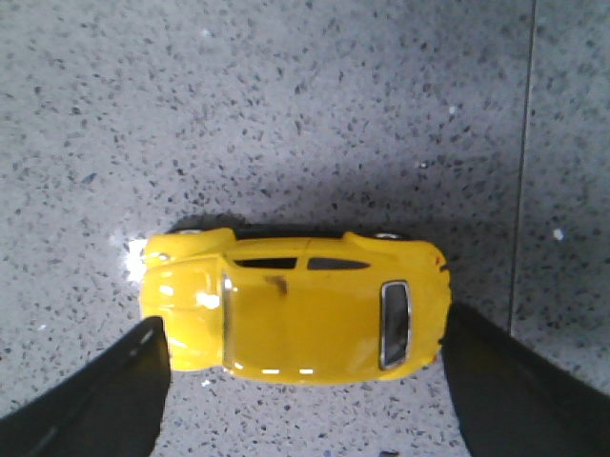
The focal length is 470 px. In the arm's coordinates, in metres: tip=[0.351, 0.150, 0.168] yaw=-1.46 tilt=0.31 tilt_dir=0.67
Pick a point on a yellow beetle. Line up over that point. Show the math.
Yellow beetle: at (350, 307)
Spot straight below the gripper: (323, 324)
Error right in the image ≈ 0.008 m
Error up in the image ≈ 0.005 m
Image right, in the arm's axes = (cos(yaw), sin(yaw)) = (cos(-1.46), sin(-1.46)) = (0.111, -0.994)
Image up, in the arm's axes = (-sin(yaw), cos(yaw)) = (0.994, 0.111)
Move = error right * image right + error up * image up = 0.008 * (0.111, -0.994) + 0.005 * (0.994, 0.111) = (0.006, -0.007) m
Goal = tip + move = (0.351, 0.150) + (0.006, -0.007) = (0.357, 0.143) m
Distance to move = sqrt(0.006^2 + (-0.007)^2) = 0.009 m
Lined up before moving (within 0.02 m)? 0.009 < 0.02, so yes
